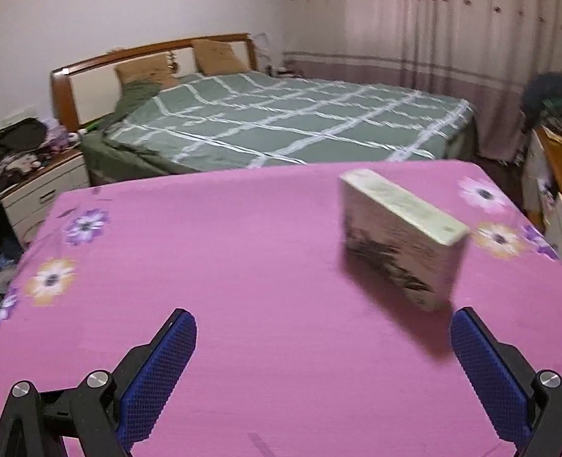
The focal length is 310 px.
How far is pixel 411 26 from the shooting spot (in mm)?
2293

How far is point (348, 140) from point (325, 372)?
0.989m

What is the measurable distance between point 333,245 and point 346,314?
0.082 metres

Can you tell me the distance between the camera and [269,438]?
5.94 inches

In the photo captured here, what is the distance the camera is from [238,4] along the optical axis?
2.436 metres

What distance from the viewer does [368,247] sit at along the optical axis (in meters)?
0.260

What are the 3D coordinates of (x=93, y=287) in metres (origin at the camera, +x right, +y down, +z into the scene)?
(-0.183, 0.056, 0.260)

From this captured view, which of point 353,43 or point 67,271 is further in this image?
point 353,43

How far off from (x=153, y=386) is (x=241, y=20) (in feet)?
10.642

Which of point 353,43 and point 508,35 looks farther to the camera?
point 353,43

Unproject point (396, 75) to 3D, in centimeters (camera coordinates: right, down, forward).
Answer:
(107.6, -148.4, 261.0)

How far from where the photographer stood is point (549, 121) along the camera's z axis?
136.8cm

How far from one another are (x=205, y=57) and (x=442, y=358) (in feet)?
8.757

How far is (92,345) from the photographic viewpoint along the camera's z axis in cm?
20.7

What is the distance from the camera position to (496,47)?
1.900m

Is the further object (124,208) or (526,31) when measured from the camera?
(526,31)

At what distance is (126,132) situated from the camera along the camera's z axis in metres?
1.443
